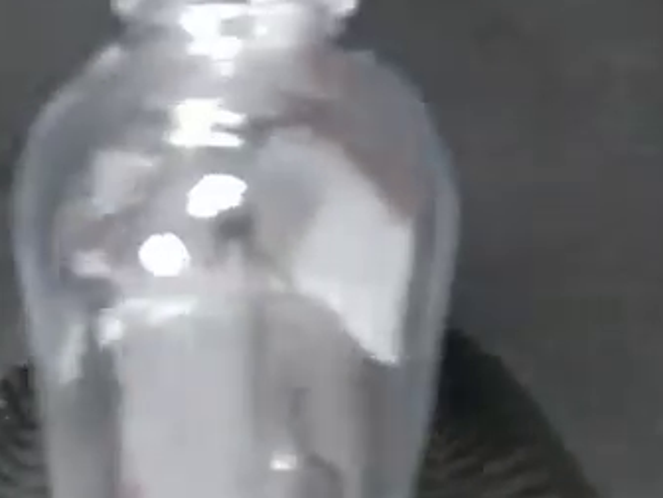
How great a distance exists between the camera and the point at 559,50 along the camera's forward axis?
11.6 centimetres

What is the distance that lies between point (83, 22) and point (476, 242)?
0.060 meters

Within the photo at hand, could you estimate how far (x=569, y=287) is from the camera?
131mm

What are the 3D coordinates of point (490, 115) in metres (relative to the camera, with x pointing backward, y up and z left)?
(-0.119, 0.017, -0.021)

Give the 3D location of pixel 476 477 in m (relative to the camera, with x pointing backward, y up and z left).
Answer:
(-0.100, -0.025, -0.016)

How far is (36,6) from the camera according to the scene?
0.107m

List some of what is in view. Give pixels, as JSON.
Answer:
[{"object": "uncapped bottle", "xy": [231, 210]}]

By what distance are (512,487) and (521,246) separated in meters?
0.040

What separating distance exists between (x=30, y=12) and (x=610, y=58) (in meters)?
0.073

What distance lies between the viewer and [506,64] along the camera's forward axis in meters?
0.116

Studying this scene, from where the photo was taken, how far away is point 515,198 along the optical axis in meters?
0.124

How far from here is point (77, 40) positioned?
108 millimetres

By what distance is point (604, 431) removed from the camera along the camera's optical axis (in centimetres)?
14.3

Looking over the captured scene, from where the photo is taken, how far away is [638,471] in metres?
0.146
